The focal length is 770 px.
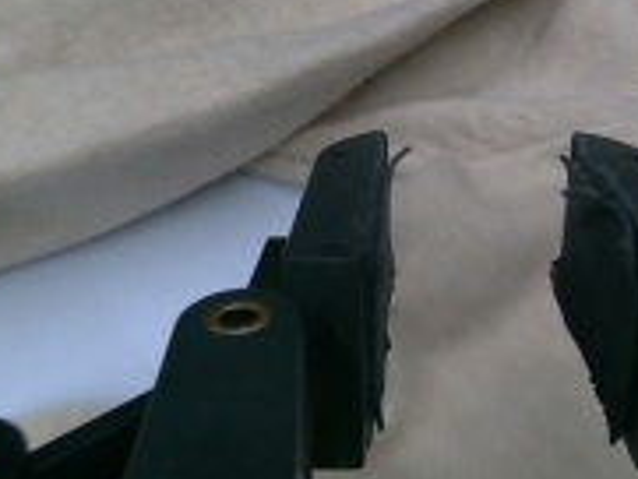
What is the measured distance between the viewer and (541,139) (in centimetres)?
20.2

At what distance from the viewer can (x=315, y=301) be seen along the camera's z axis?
0.256ft

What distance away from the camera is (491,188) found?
19.7 centimetres

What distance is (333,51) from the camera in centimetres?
18.3

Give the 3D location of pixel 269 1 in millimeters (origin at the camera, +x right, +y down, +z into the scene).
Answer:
(-14, -70, 223)

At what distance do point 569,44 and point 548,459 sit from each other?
4.67 inches

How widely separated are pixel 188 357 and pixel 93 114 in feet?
0.398

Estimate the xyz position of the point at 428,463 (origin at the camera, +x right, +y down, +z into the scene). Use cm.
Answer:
(2.3, 4.6, 16.1)

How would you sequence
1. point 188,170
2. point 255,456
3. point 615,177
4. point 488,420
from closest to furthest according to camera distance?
point 255,456, point 615,177, point 488,420, point 188,170

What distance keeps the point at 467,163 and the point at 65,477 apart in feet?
0.496

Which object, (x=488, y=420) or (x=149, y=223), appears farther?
(x=149, y=223)

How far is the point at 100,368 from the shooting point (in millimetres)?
179

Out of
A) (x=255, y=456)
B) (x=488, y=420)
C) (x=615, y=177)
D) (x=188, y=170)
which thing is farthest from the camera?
(x=188, y=170)

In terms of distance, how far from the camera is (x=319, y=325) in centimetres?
7.9

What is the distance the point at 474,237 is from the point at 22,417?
0.356 feet

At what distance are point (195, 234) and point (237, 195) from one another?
1.5cm

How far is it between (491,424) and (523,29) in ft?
0.373

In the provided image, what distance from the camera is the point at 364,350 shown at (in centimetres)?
8.0

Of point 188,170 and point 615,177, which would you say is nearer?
point 615,177

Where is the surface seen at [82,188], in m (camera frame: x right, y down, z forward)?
(-0.052, -0.012, 0.179)

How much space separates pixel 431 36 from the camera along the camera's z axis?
20.5cm

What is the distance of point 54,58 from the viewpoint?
0.708ft

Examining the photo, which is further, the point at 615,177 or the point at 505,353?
the point at 505,353
